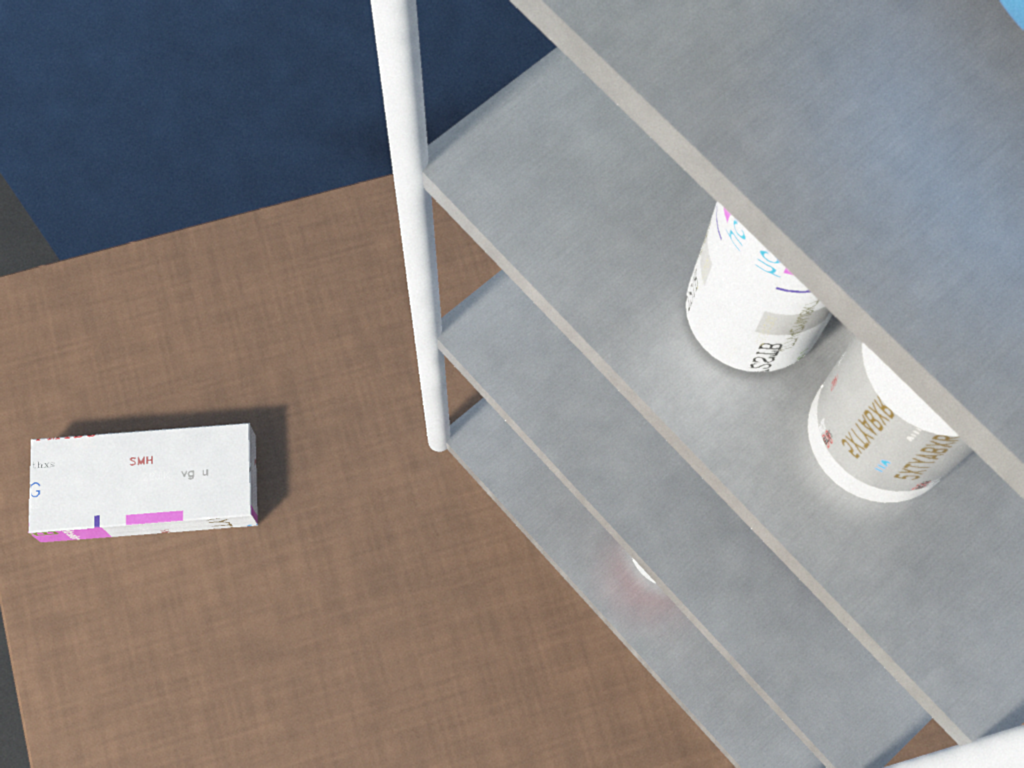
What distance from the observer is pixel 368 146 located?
4.836 ft

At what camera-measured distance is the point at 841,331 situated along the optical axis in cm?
54.5

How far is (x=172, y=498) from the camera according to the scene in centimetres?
88.0

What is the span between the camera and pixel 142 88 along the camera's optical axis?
126.2cm

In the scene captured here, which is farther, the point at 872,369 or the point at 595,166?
the point at 595,166

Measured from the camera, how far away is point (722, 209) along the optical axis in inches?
18.12

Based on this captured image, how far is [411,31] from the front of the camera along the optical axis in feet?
1.556

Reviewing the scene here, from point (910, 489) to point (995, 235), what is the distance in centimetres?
16.8

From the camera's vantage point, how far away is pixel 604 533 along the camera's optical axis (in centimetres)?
89.1

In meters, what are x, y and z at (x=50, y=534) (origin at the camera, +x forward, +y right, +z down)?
(0.880, -0.287, 0.094)

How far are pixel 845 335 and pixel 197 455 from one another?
0.479m

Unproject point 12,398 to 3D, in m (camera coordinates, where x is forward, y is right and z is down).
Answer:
(0.929, -0.328, 0.010)

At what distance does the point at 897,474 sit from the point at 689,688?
0.401 metres

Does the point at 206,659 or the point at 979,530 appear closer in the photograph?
the point at 979,530

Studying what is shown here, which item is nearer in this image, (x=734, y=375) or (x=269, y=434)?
(x=734, y=375)

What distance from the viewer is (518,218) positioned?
22.02 inches

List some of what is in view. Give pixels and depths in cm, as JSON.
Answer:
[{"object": "box", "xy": [143, 482], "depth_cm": 88.3}]

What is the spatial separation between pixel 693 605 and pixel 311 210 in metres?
0.431
